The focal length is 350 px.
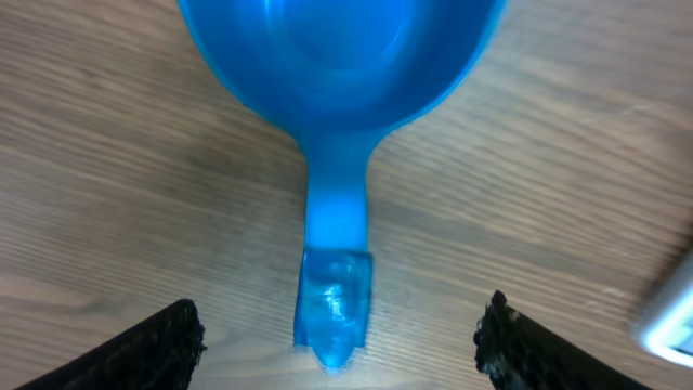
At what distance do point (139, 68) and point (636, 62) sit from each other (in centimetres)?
19.9

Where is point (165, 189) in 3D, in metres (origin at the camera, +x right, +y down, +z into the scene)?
(-0.082, -0.003, 0.157)

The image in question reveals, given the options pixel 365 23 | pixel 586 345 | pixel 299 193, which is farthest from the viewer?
pixel 586 345

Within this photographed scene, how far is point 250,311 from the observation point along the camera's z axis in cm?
17.6

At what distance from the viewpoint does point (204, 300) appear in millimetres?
174

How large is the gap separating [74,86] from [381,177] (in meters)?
0.134

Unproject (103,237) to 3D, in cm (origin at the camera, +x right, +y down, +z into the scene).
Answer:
(-11.6, 2.0, 16.5)

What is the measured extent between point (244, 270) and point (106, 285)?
0.071 metres

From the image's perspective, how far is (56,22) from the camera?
0.450ft

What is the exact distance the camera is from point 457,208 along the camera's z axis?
157 millimetres

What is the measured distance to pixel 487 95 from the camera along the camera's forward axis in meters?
0.143

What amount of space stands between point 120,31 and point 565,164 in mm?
191

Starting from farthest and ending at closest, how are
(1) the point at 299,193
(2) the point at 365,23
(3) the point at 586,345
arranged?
1. (3) the point at 586,345
2. (1) the point at 299,193
3. (2) the point at 365,23

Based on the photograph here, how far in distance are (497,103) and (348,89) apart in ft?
0.202

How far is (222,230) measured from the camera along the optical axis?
0.163 metres

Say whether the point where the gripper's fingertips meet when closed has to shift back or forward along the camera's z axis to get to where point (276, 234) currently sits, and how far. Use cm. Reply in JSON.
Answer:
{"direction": "forward", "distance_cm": 6.7}

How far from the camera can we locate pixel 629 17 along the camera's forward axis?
133mm

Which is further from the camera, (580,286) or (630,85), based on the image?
(580,286)

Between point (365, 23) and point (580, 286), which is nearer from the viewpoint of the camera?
point (365, 23)

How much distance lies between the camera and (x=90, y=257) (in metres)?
0.168

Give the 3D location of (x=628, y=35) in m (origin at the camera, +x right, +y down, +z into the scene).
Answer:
(0.109, -0.062, 0.135)

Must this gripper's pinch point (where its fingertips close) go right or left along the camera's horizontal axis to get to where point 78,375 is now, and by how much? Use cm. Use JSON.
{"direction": "left", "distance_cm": 4.3}

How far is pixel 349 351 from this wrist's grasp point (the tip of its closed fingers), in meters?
0.035

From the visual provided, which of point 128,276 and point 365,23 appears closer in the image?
point 365,23

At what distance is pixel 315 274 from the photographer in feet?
0.367

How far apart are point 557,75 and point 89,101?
193 millimetres

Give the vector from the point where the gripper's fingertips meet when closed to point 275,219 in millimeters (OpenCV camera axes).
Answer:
(-32, -23, 65)
